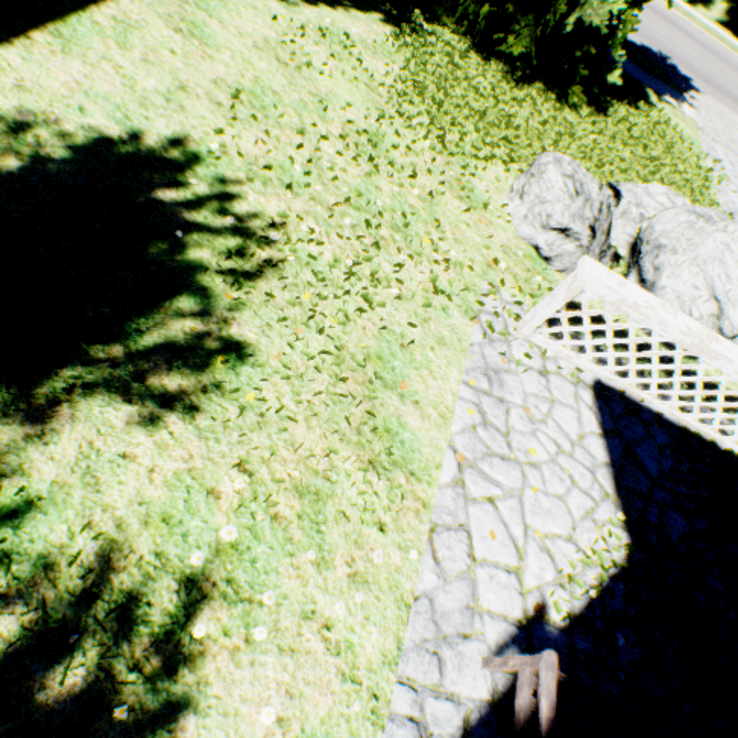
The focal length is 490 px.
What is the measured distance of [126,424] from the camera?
11.0 feet

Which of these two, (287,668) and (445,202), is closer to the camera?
(287,668)

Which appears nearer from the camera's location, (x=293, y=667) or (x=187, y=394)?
(x=293, y=667)

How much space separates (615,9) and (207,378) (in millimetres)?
8751

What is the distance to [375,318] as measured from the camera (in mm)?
4694

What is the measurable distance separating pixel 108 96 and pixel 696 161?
12.0 m

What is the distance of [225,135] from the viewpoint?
16.8ft

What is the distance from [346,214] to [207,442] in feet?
9.78

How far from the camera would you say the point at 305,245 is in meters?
4.81

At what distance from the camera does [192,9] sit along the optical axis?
6.05m

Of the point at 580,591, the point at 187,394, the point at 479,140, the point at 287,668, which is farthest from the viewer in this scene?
the point at 479,140

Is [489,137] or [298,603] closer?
[298,603]

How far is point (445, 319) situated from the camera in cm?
507

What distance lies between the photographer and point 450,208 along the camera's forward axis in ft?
20.0

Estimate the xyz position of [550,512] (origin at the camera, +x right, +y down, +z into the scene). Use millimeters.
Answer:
(1619, 1267, 4375)

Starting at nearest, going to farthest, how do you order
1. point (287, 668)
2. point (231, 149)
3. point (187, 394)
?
point (287, 668) → point (187, 394) → point (231, 149)

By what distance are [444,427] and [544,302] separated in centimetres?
181

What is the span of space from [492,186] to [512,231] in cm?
88

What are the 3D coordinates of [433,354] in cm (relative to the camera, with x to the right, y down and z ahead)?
(63, -15, 476)

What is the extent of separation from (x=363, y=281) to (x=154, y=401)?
7.56ft

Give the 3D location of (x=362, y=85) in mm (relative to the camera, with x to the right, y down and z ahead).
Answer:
(-99, -4072, 6763)

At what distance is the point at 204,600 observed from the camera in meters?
3.04

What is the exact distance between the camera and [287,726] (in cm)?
291
